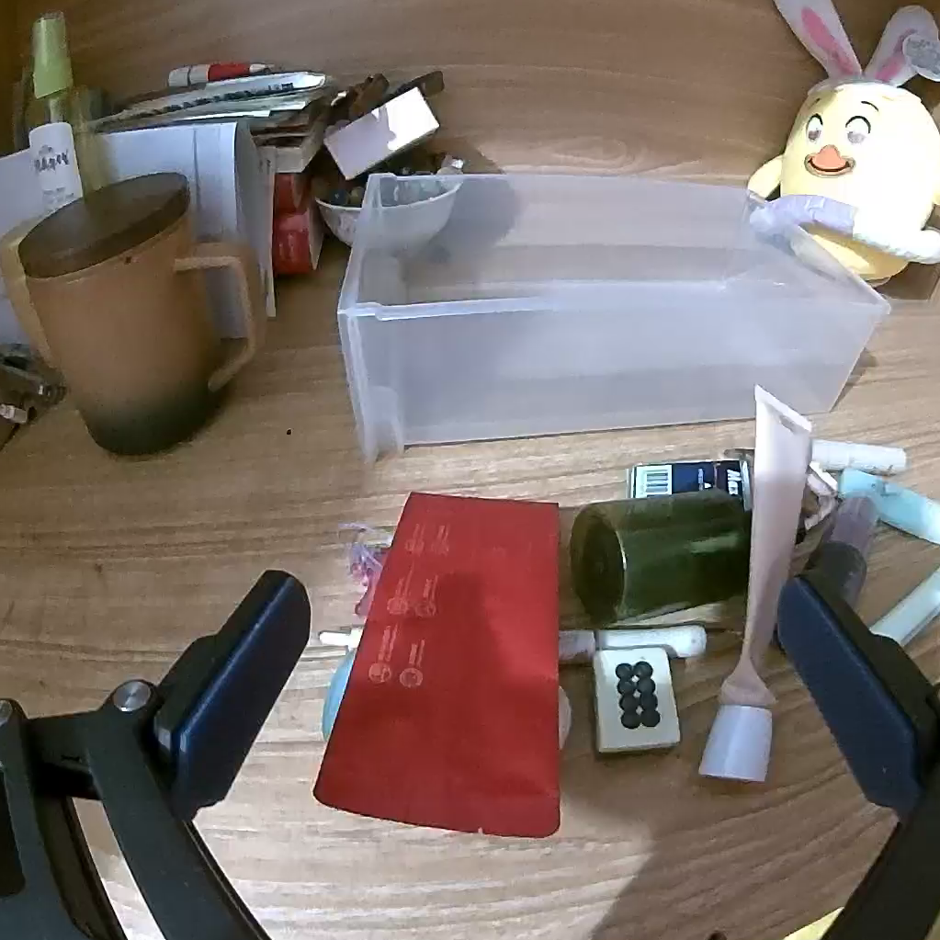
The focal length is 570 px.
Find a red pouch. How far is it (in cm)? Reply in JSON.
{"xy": [444, 736], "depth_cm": 11.5}
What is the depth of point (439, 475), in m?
0.240
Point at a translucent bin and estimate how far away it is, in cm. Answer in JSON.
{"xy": [546, 334], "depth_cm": 21.7}
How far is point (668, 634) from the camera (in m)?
0.178
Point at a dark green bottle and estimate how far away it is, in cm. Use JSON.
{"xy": [643, 558], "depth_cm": 16.5}
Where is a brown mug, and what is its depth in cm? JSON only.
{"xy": [118, 292], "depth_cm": 17.5}
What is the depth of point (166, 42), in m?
0.284
